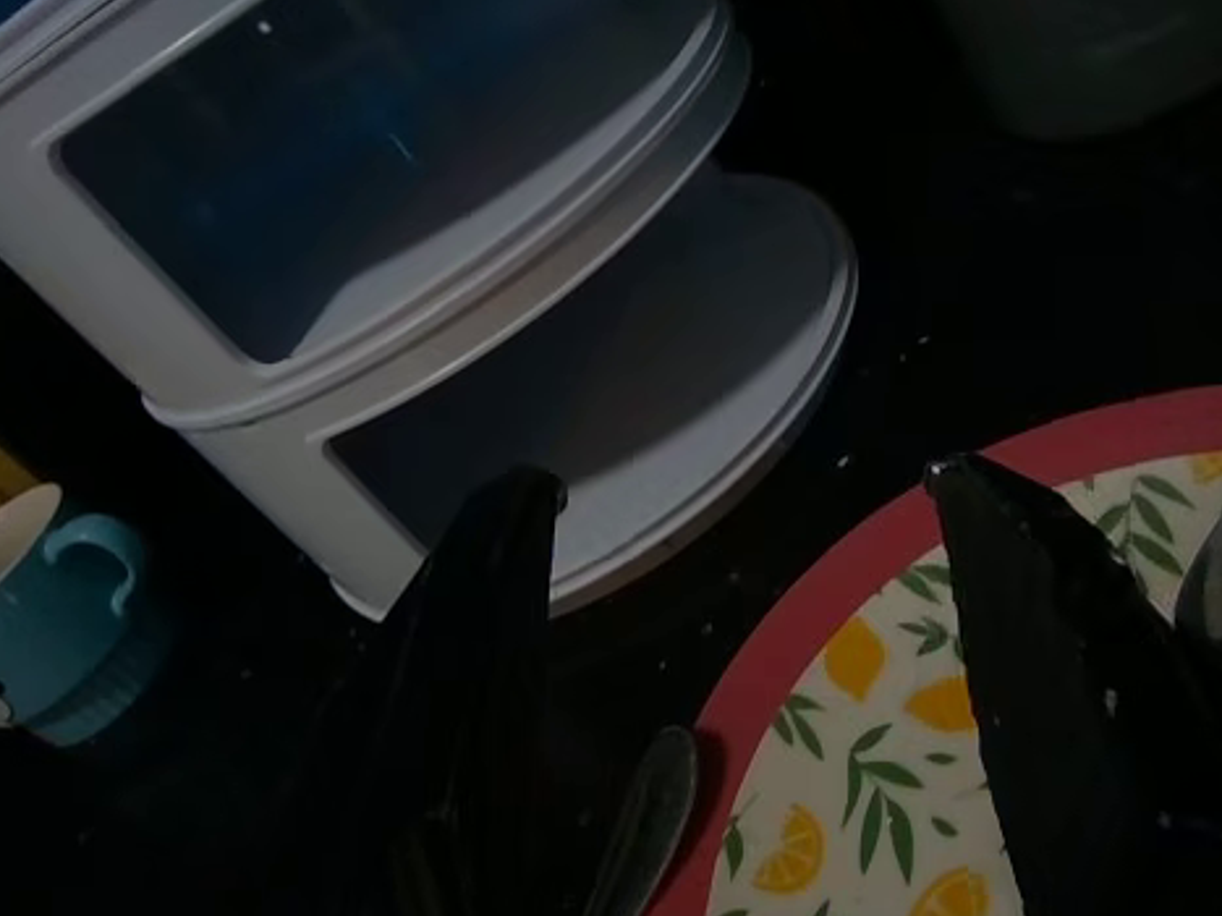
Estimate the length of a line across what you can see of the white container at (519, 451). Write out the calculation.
Physical span ≈ 19.9 cm
Edge pixels: (313, 555), (853, 283)
Apparent span = √((853 - 313)² + (555 - 283)²) = 605 px
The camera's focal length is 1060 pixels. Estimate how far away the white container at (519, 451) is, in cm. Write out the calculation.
Depth = focal length · physical span / apparent span = 1060 · 19.9 / 605 = 34.9 cm
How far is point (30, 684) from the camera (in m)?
0.407
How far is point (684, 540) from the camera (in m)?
0.327
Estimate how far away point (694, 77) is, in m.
0.299
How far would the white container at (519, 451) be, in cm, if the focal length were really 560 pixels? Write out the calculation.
Depth = focal length · physical span / apparent span = 560 · 19.9 / 605 = 18.4 cm
